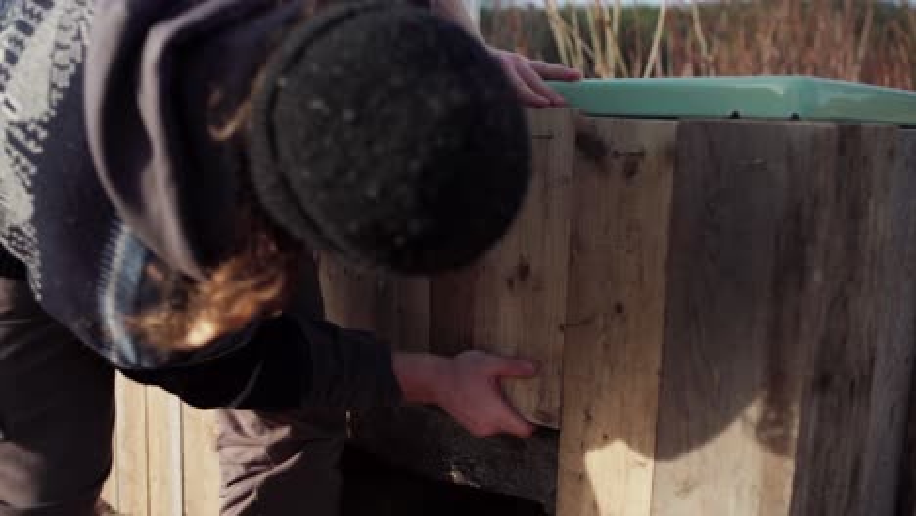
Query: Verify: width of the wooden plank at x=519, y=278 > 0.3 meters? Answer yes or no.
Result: No.
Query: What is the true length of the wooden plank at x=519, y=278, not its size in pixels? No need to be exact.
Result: It comes to about 0.3 meters.
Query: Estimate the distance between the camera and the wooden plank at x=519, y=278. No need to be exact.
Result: Roughly 1.7 meters from the viewpoint.
